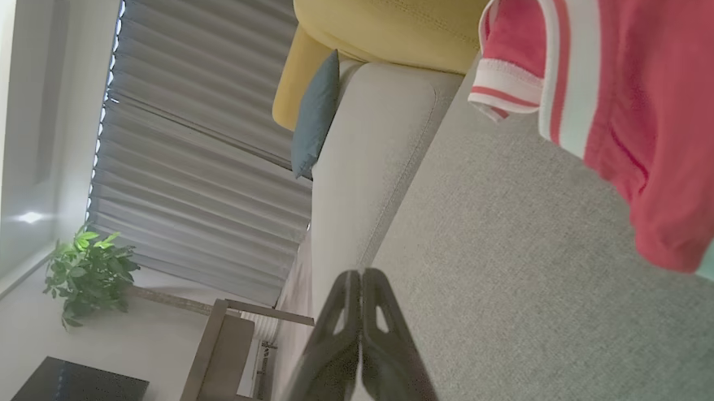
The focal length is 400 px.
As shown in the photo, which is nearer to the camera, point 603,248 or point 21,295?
point 603,248

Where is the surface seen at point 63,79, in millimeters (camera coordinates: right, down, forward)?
(-2510, -1032, 3506)

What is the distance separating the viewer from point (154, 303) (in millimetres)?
3594

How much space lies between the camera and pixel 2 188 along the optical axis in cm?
306.3

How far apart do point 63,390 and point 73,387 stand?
6.0cm

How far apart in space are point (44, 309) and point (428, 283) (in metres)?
3.920

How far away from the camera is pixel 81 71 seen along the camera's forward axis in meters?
3.538

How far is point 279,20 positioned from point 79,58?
173.5 cm

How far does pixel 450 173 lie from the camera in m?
0.344

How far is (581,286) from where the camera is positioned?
0.572ft

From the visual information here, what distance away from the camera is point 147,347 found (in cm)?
317.0

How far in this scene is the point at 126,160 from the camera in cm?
382.5

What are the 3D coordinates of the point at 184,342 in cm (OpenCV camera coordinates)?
(-151.4, 124.5, 336.6)

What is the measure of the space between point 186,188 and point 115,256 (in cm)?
95.3

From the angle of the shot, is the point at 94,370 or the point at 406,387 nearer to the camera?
the point at 406,387

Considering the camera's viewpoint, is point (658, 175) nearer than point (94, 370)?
Yes

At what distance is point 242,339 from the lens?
127.9 cm
